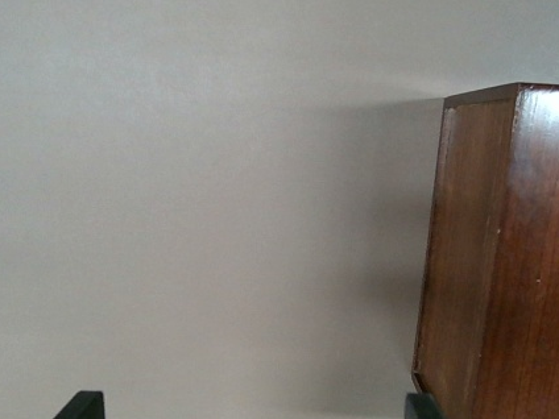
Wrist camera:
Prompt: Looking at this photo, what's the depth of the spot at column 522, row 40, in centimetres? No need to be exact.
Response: The depth is 58 cm.

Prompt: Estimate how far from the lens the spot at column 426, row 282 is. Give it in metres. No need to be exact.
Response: Somewhere near 0.61 m.

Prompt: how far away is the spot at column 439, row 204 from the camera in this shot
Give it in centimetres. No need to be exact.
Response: It's 57 cm away.

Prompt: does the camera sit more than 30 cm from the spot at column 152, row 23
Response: Yes

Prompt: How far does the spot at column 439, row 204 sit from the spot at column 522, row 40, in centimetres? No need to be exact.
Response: ~21 cm

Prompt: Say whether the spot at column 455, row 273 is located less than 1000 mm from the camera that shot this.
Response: Yes

